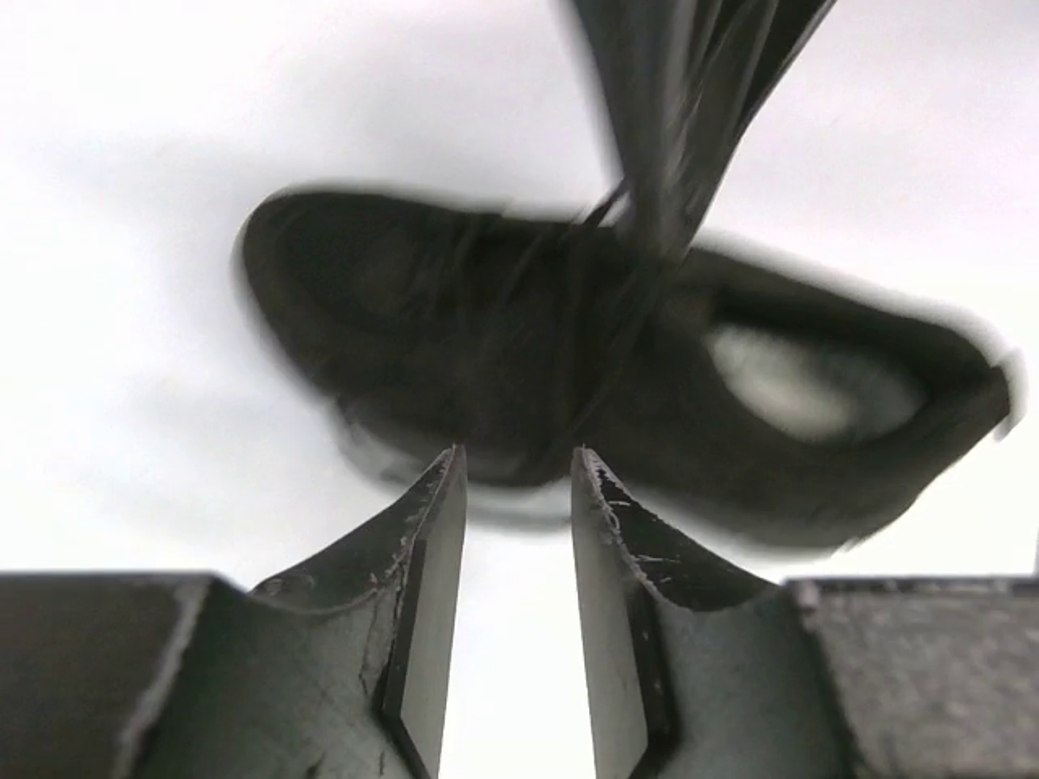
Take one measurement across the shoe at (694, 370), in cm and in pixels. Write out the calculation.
Actual size ≈ 24.8 cm
Endpoints: (246, 275), (986, 433)
Apparent size = √((986 - 246)² + (433 - 275)²) = 757 px
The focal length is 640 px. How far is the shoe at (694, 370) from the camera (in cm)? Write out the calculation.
Distance = focal length · actual size / apparent size = 640 · 24.8 / 757 = 21.0 cm
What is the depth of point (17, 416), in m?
0.278
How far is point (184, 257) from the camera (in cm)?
29.9
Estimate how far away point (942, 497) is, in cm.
28.3
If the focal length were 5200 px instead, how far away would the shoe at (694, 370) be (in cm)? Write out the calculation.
Distance = focal length · actual size / apparent size = 5200 · 24.8 / 757 = 170.4 cm
